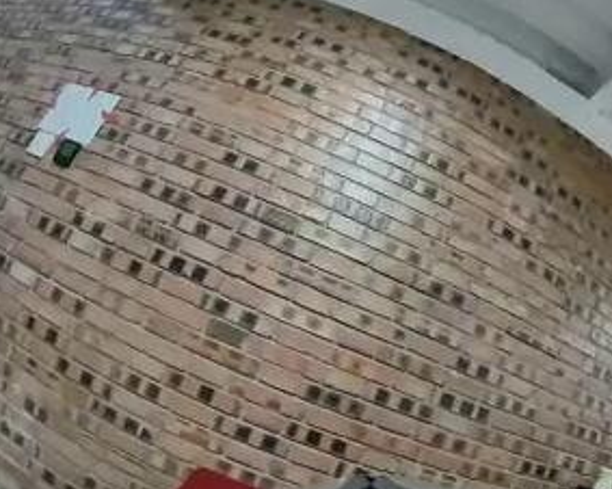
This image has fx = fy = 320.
Of the spot at 407,245 and the spot at 459,128, the one sitting further away is the spot at 459,128.
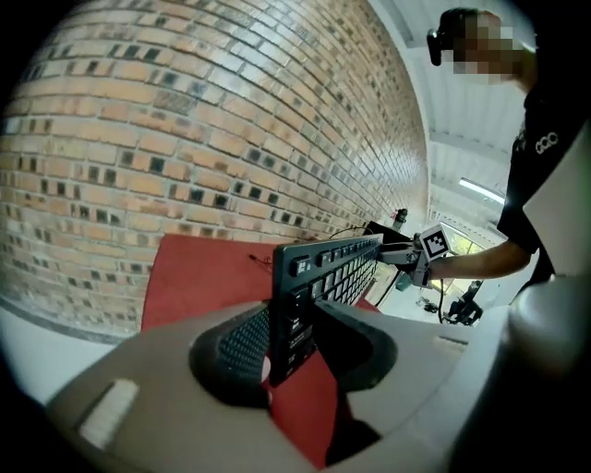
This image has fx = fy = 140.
Of the spot at 393,201 and the spot at 266,295, the one sitting further away is the spot at 393,201.
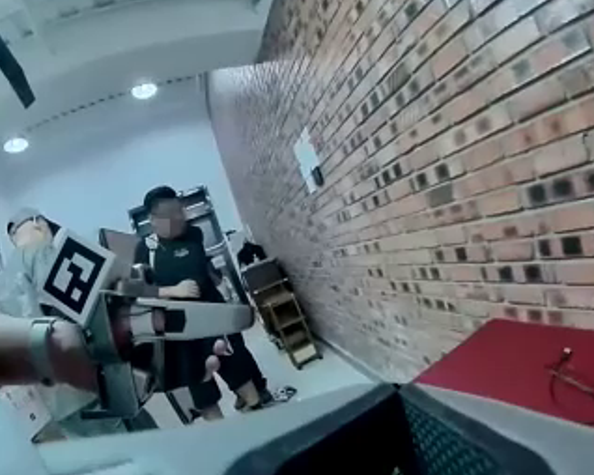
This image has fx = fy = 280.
Of the spot at 439,143 and the spot at 299,272, the one sitting further away is the spot at 299,272.
